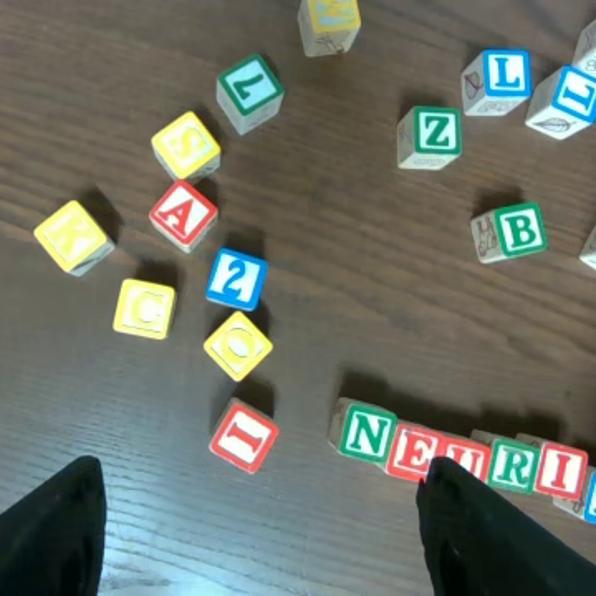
Would the yellowish block near column 186, row 148 mostly fit inside a crop of the image's right half?
Answer: No
With x growing to the right, is centre_x minus the yellowish block near column 186, row 148's x less than zero?
Answer: No
